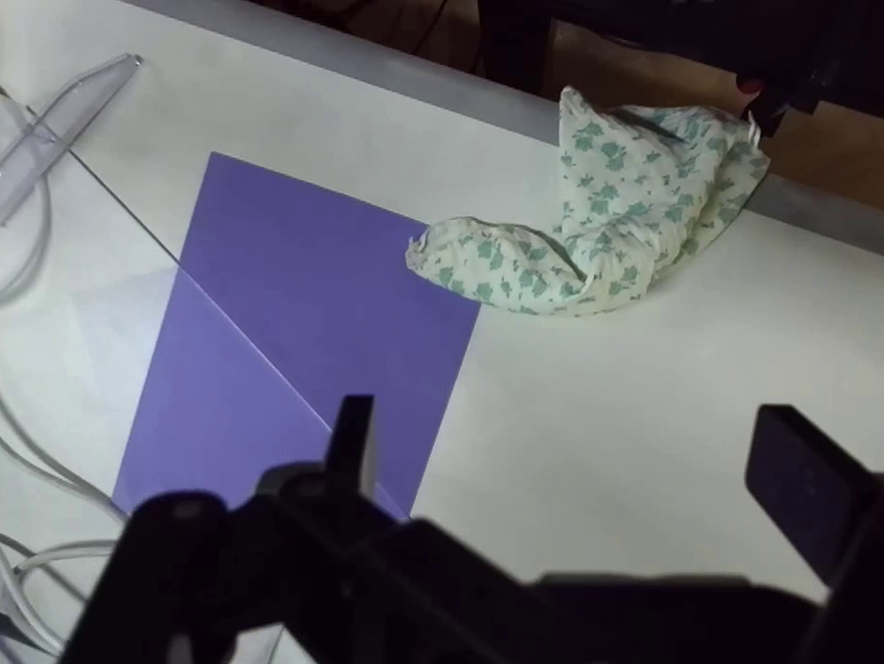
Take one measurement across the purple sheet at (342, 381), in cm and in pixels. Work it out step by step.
Real size ≈ 25.6 cm
Endpoints: (162, 328), (444, 411)
Size in pixels = √((444 − 162)² + (411 − 328)²) = 294 px
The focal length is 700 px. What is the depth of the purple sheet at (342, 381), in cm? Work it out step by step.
Distance = focal length × real size ÷ size in pixels = 700 × 25.6 ÷ 294 = 61.0 cm
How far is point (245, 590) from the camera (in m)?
0.113
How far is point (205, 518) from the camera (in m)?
0.106
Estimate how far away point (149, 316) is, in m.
0.610
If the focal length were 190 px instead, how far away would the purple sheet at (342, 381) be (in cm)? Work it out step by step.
Distance = focal length × real size ÷ size in pixels = 190 × 25.6 ÷ 294 = 16.5 cm
